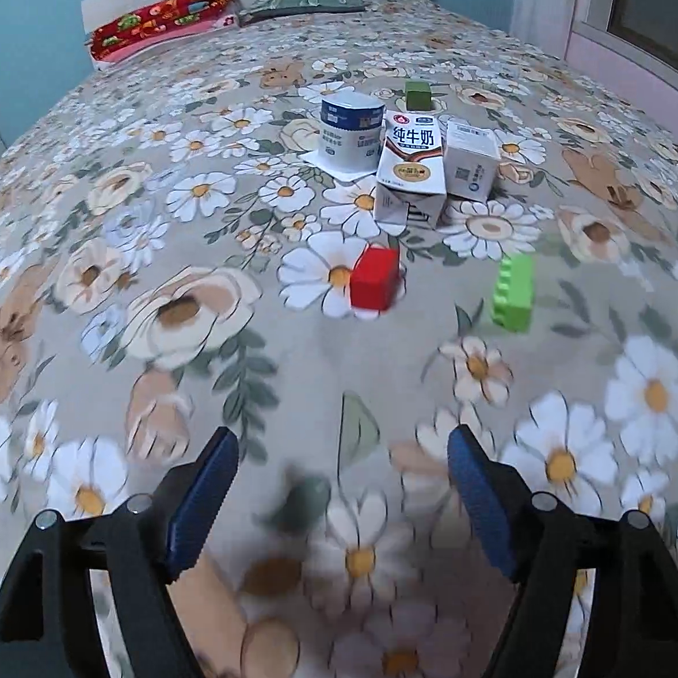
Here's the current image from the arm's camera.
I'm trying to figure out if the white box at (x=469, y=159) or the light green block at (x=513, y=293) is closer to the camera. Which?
The light green block
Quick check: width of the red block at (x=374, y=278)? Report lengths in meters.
Approx. 0.027 m
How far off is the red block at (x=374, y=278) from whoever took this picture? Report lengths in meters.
Approx. 0.189 m
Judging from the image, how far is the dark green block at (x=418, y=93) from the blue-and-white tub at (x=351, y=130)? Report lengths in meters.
Approx. 0.181 m
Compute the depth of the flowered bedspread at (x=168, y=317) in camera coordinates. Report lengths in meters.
Approx. 0.201 m
